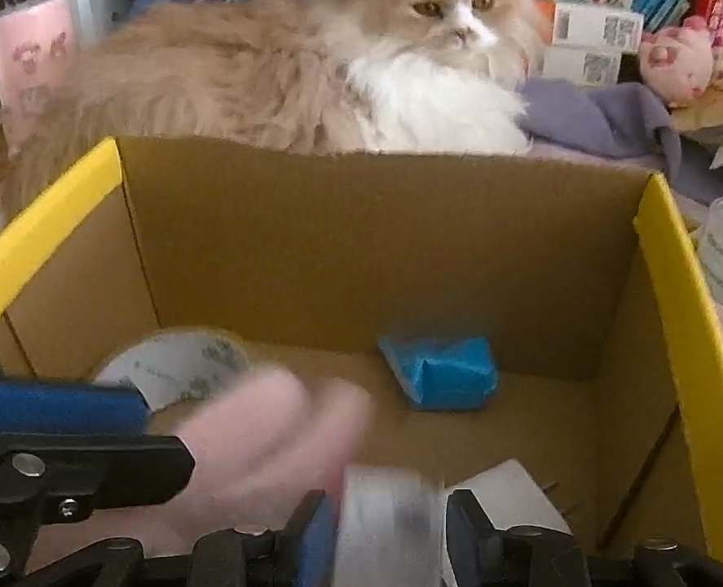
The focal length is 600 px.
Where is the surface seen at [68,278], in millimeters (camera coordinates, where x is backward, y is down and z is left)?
(-232, -8, 121)

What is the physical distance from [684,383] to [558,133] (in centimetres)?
38.1

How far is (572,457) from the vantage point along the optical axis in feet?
0.80

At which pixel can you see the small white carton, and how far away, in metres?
(384, 565), 0.124 metres

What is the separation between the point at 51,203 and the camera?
0.709ft

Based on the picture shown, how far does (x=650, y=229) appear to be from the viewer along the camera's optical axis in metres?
0.20

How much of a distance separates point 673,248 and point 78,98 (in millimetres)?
343

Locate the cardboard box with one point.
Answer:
(689,338)

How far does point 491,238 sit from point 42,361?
188mm

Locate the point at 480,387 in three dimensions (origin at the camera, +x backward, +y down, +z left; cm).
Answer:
(-25.9, 4.1, -5.2)

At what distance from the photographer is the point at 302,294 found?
0.28 m

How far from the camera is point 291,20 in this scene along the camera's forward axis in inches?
15.29

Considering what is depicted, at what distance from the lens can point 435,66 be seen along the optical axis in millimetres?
406

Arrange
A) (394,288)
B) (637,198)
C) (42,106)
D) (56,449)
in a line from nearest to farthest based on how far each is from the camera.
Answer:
1. (56,449)
2. (637,198)
3. (394,288)
4. (42,106)

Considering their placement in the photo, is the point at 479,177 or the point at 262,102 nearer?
the point at 479,177

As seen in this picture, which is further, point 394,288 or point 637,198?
point 394,288

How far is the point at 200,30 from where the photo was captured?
0.37 m

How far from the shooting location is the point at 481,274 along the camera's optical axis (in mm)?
255

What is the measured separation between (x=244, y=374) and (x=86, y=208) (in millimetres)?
98
